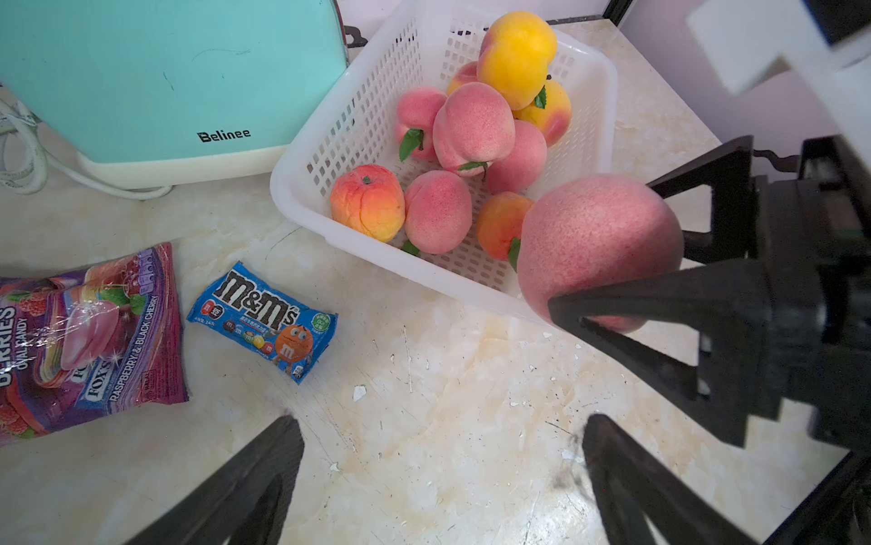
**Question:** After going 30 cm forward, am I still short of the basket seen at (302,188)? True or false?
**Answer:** false

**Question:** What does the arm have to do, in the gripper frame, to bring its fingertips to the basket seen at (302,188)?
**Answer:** 0.110 m to the left, 0.027 m up and 0.183 m forward

